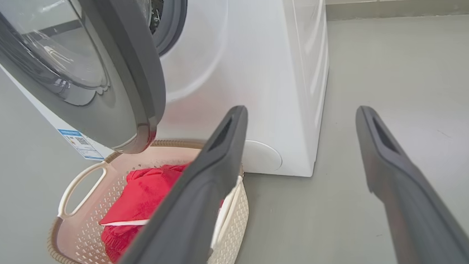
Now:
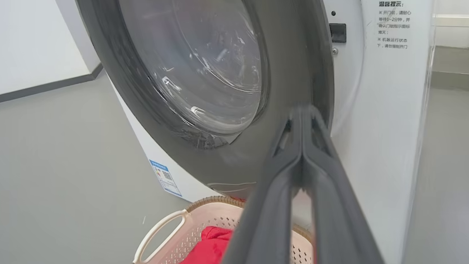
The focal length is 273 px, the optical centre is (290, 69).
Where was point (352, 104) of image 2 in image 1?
[227, 14]
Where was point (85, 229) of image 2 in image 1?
[6, 215]
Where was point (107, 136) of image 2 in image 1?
[12, 127]
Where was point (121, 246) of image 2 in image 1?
[50, 219]
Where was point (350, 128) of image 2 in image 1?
[232, 38]
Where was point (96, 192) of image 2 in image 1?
[12, 181]
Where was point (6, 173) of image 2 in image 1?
out of view
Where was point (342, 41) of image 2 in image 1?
out of view
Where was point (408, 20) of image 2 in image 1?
out of view
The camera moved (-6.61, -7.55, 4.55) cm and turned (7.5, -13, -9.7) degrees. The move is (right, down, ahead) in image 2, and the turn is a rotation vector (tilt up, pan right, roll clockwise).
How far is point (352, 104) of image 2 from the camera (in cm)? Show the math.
Same point in image 1: (227, 14)
Lens distortion: small
Corrected for the turn = (227, 14) rotated by (-7.5, 13, 9.7) degrees = (297, 47)
Parallax in y = 47 - 104 = -57 px
Pixels from centre = 47 - 69 = -22 px
Depth = (focal length * move down - pixels from centre * move ahead) / parallax = (273 * (-7.55) - (-22) * 4.55) / (-57) = (-2061.15 - (-100.1)) / (-57) = -1961.05 / (-57) = 34.4 cm
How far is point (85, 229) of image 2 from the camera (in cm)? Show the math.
Same point in image 1: (6, 215)
Lens distortion: too large to triangulate
Depth ~ 67.9 cm
